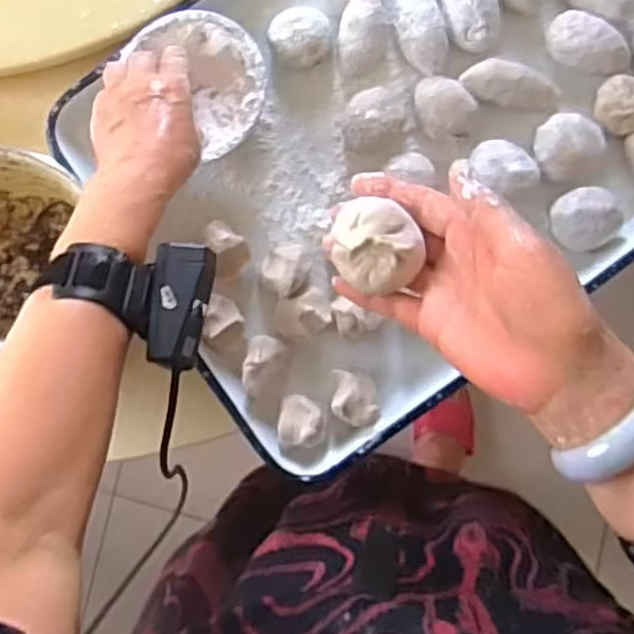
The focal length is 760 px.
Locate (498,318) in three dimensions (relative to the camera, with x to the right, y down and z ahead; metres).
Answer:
(0.086, -0.004, 0.387)

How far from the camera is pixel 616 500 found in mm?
384

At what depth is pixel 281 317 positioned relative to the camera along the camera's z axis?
600mm

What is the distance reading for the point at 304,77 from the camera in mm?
588

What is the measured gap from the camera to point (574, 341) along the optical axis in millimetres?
355

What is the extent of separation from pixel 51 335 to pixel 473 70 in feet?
1.204

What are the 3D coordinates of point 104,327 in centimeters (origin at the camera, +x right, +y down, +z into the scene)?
(-11.9, 0.3, 42.2)

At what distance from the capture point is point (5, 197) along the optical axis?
60.5cm

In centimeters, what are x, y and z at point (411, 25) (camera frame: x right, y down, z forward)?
(7.3, -22.7, 56.1)

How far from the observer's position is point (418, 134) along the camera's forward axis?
1.930 ft

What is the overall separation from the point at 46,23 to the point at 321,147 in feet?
0.806

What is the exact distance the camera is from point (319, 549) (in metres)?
0.586

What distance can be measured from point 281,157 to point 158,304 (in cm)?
21.2

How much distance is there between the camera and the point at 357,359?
0.612 metres

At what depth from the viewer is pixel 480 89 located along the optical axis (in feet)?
1.858
